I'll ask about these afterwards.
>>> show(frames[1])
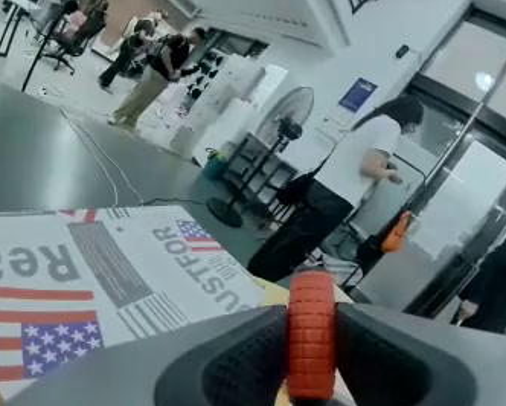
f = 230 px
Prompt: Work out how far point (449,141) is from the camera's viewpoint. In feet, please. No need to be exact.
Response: It's 6 feet away.

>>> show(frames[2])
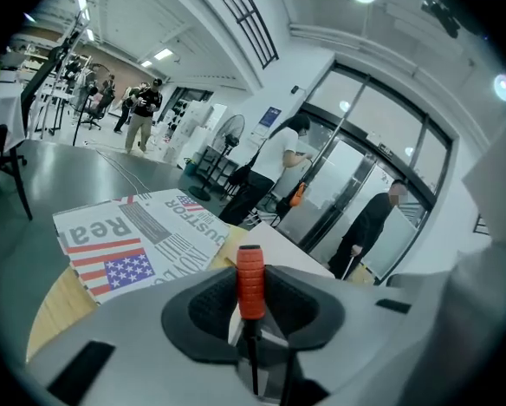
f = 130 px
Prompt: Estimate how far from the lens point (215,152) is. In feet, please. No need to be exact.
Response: Somewhere near 8 feet.

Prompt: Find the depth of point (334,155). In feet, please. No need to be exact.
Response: Depth: 7 feet.

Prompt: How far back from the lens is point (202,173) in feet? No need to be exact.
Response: Close to 9 feet.

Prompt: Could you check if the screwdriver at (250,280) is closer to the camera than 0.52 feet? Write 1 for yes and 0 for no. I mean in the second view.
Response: 1

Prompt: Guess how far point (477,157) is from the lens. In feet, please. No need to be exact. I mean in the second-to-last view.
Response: Close to 6 feet.

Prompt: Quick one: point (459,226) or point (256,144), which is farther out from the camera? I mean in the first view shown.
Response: Point (256,144) is further.

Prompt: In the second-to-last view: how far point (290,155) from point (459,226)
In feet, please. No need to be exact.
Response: About 7 feet, straight-line.

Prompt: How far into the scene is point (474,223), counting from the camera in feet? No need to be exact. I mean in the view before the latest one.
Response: Looks like 5 feet.

